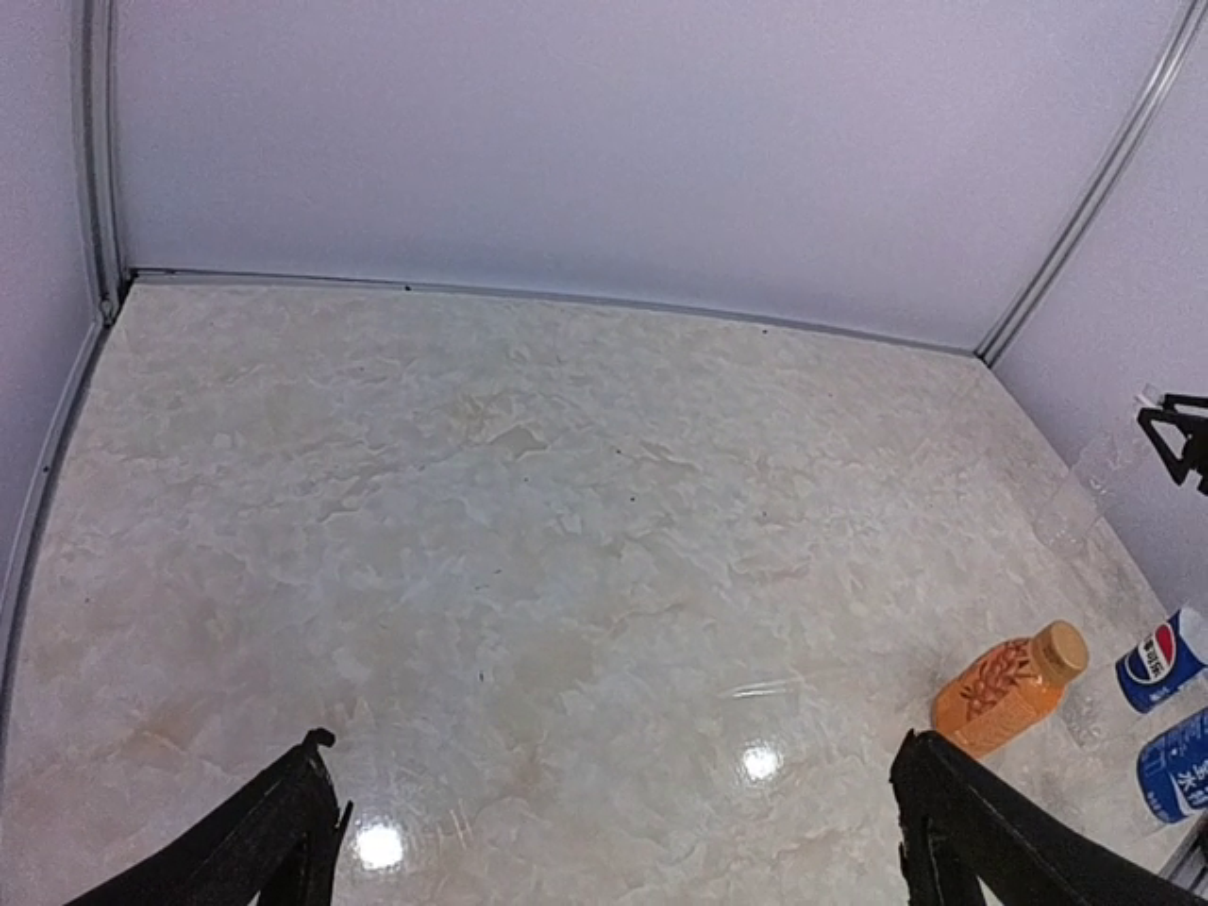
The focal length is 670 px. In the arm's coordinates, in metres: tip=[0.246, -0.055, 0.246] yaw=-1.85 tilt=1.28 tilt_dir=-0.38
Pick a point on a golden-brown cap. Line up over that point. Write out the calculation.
Golden-brown cap: at (1063, 655)
Spot straight below the gripper: below the image
Error right in the image ≈ 0.335 m
Error up in the image ≈ 0.118 m
Image right, in the arm's axes = (cos(yaw), sin(yaw)) = (cos(-1.85), sin(-1.85)) = (-0.276, -0.961)
Image up, in the arm's axes = (-sin(yaw), cos(yaw)) = (0.961, -0.276)
Move = error right * image right + error up * image up = 0.335 * (-0.276, -0.961) + 0.118 * (0.961, -0.276) = (0.021, -0.355) m
New position = tip + move = (0.246, -0.055) + (0.021, -0.355) = (0.267, -0.410) m
Distance to move = sqrt(0.021^2 + (-0.355)^2) = 0.356 m
Lined up before the move (within 0.02 m)? 0.356 >= 0.02, so no
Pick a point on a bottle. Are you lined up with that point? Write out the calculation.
Bottle: at (1012, 687)
Spot straight below the gripper: below the image
Error right in the image ≈ 0.323 m
Error up in the image ≈ 0.118 m
Image right, in the arm's axes = (cos(yaw), sin(yaw)) = (cos(-1.85), sin(-1.85)) = (-0.276, -0.961)
Image up, in the arm's axes = (-sin(yaw), cos(yaw)) = (0.961, -0.276)
Move = error right * image right + error up * image up = 0.323 * (-0.276, -0.961) + 0.118 * (0.961, -0.276) = (0.024, -0.343) m
New position = tip + move = (0.246, -0.055) + (0.024, -0.343) = (0.270, -0.398) m
Distance to move = sqrt(0.024^2 + (-0.343)^2) = 0.344 m
Lined up (within 0.02 m)? 0.344 >= 0.02, so no
